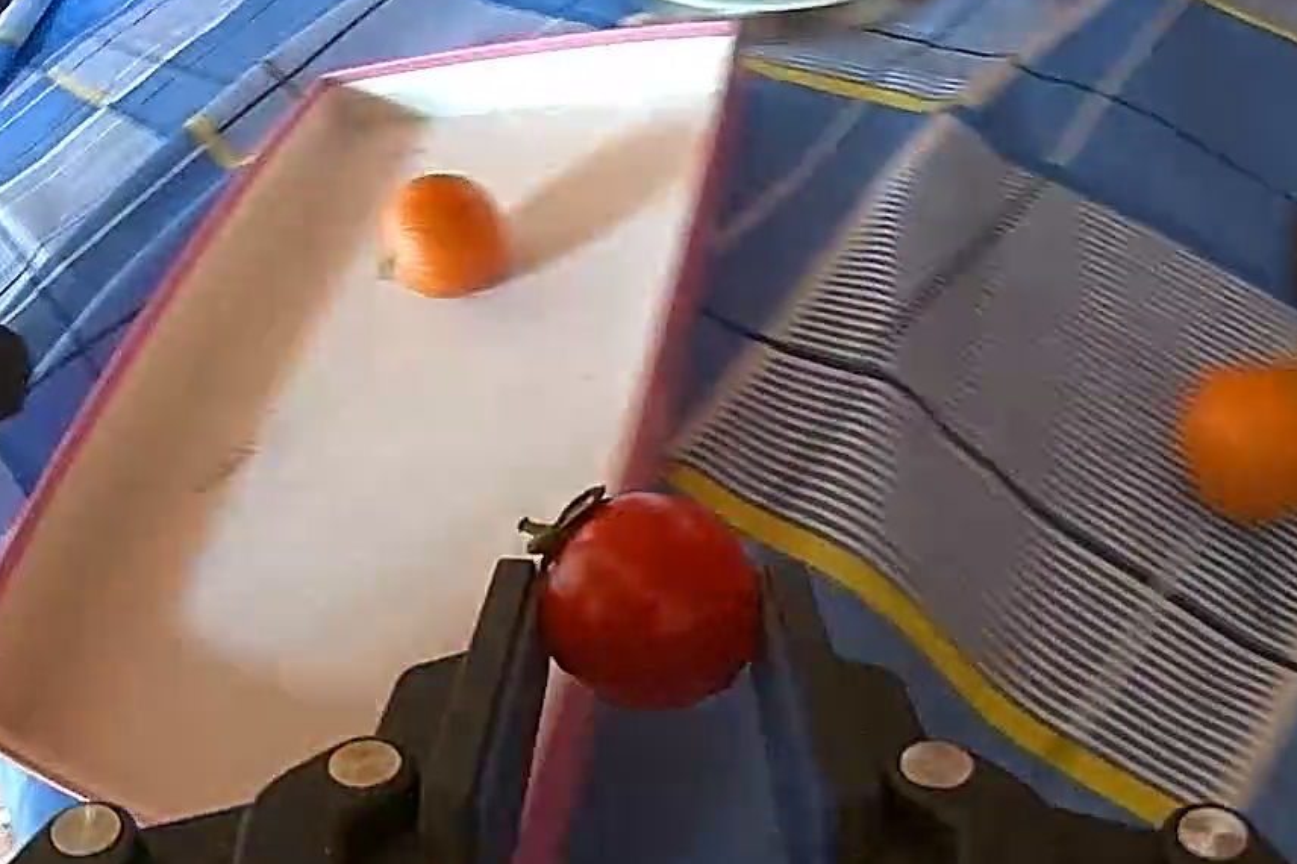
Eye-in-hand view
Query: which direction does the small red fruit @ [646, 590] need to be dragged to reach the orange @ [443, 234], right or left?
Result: Left.
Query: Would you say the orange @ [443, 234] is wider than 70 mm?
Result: No.
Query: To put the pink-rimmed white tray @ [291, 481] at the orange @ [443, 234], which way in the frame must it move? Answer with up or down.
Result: Up.
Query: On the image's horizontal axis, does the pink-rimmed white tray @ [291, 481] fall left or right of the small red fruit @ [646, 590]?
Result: Left.
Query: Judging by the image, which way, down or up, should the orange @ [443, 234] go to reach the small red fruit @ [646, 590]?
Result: Down.
